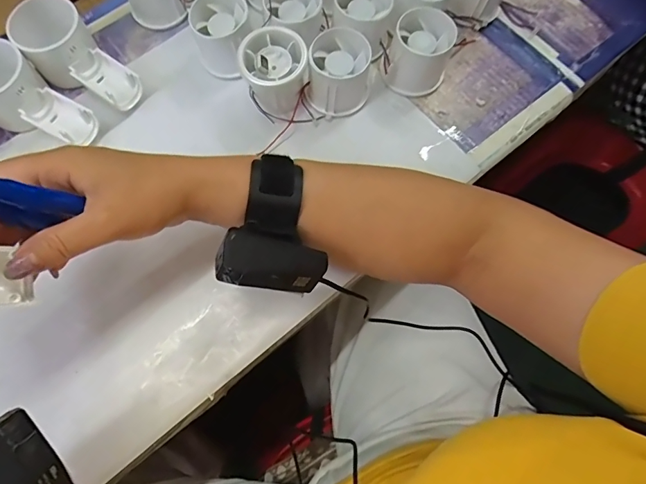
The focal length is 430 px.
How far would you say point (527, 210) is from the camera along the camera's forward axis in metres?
0.313

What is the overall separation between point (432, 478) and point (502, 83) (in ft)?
1.114

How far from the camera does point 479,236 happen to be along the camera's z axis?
0.295m

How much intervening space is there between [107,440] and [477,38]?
467 millimetres

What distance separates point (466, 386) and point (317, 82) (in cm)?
33.5

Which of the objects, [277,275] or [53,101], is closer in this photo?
[277,275]

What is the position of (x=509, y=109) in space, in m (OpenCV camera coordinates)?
(0.172, -0.123, 0.403)

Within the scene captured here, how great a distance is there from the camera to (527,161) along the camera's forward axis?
862mm

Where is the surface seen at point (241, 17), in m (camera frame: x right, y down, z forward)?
(-0.071, -0.194, 0.362)

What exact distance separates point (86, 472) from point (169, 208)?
0.643 ft

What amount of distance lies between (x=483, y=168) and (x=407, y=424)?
26.2cm

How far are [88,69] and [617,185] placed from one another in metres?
0.860

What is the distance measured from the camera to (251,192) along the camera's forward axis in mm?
274

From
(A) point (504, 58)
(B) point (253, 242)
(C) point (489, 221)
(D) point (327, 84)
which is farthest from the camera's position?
(A) point (504, 58)

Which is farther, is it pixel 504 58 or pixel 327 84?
pixel 504 58

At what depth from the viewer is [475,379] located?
17.94 inches

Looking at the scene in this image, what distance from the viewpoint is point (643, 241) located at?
84.3cm

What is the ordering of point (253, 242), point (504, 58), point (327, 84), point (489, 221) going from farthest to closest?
point (504, 58), point (327, 84), point (489, 221), point (253, 242)

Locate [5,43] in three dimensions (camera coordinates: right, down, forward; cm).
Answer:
(-26.3, -16.5, 33.7)

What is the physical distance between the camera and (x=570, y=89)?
0.410 meters

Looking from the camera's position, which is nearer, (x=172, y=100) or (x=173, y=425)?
(x=173, y=425)

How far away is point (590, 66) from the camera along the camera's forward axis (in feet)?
1.374

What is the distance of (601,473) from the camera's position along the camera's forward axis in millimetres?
207
